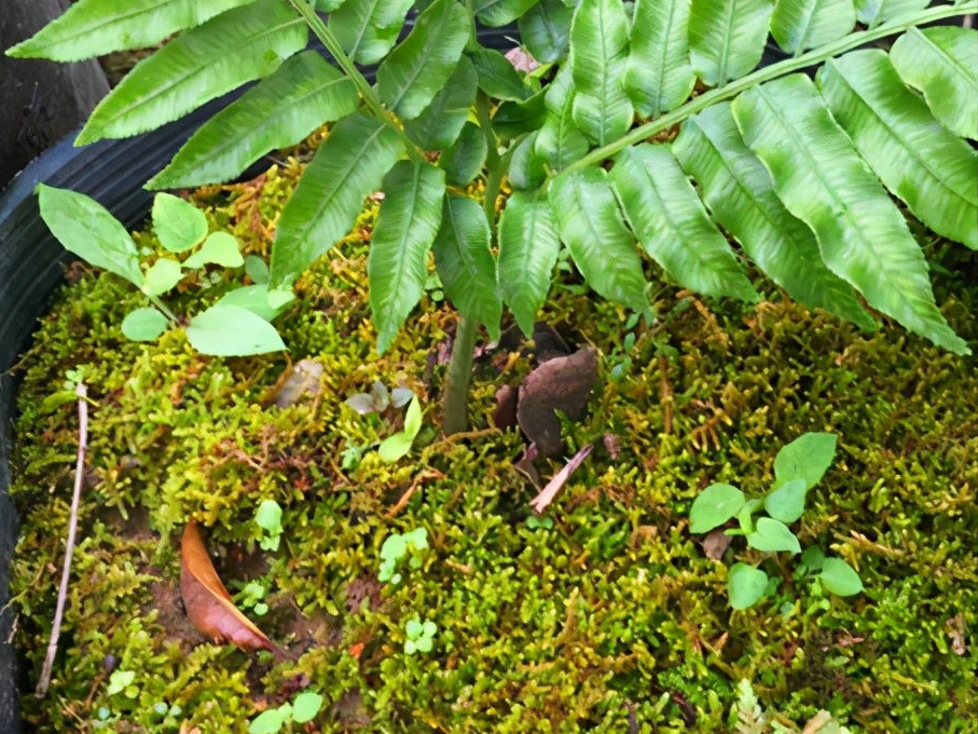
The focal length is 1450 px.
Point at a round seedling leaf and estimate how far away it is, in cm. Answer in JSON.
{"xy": [231, 332], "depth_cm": 44.2}
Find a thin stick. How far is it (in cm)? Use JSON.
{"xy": [70, 546], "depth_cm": 43.4}
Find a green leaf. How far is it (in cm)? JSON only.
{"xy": [841, 204], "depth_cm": 32.3}
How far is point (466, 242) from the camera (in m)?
0.380
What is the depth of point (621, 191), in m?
0.351
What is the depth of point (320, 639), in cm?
42.1
